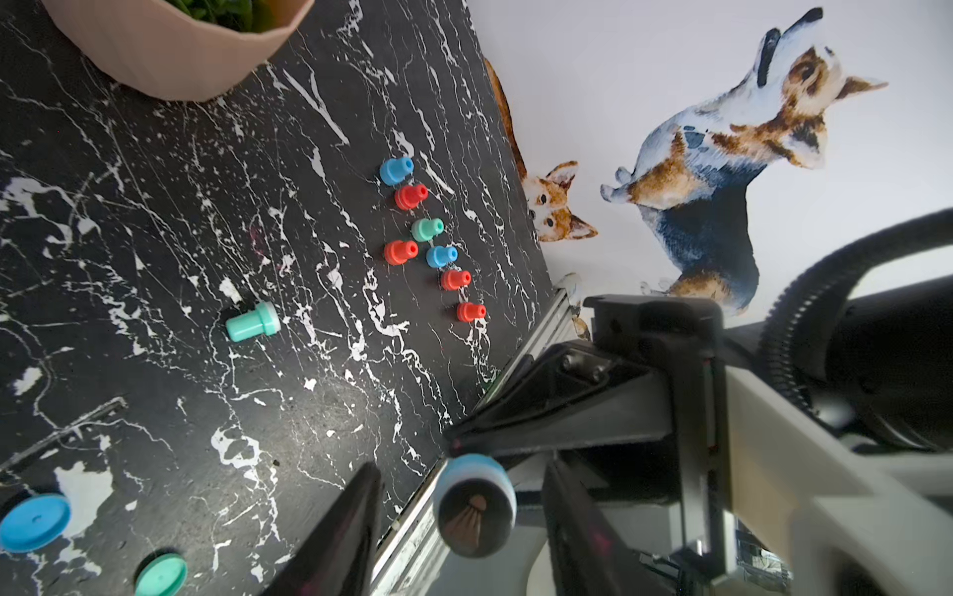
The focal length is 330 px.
<question>If pixel size alone were used to judge real size, would that method overestimate or underestimate the blue stamp relative to the teal cap near (159, 574)?</question>
<answer>overestimate</answer>
<question>Suppose the image is mirrored across its horizontal midline. Is the teal cap near (159, 574) then left or right of centre?</question>
<answer>left</answer>
<question>Would a camera move just long enough to touch the blue stamp be too short to touch the teal cap near (159, 574)?</question>
<answer>yes</answer>
<question>Rotate the picture 90 degrees clockwise. Does the blue stamp end up below or above the teal cap near (159, 574)?</question>
<answer>below</answer>
